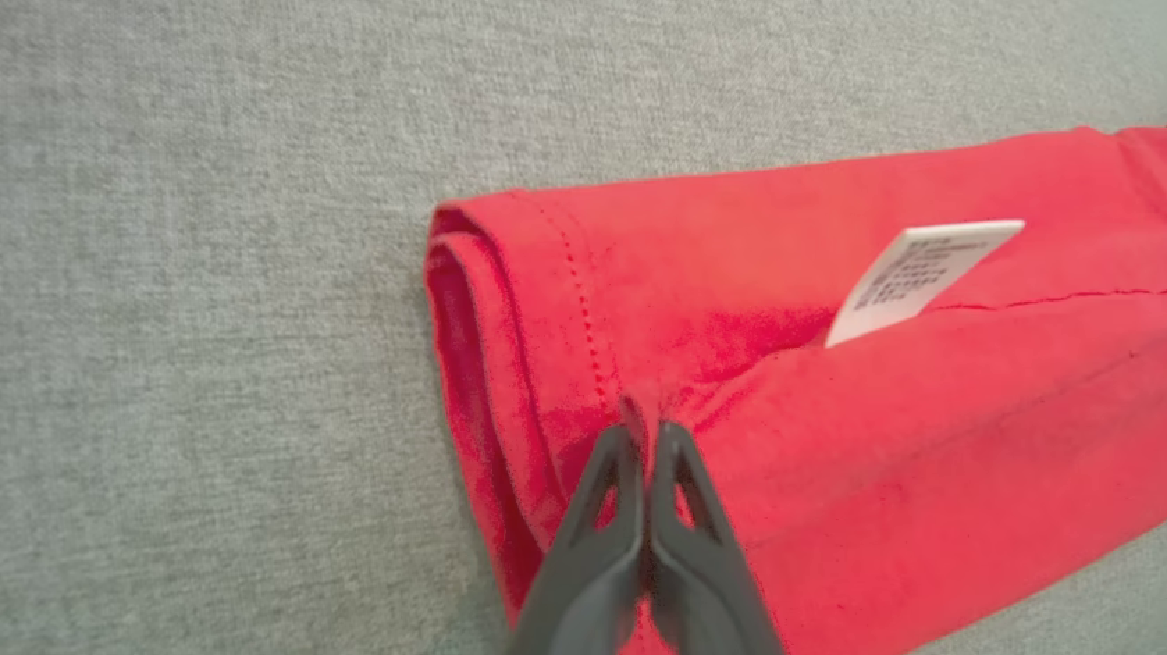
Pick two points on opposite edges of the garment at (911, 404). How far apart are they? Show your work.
True size ~ 13.0 cm
Edges: (875, 158), (945, 633)
Apparent size = sqrt((945 - 875)**2 + (633 - 158)**2) = 480 px
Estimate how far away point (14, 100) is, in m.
0.107
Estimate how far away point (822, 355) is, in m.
0.140
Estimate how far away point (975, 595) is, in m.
0.186
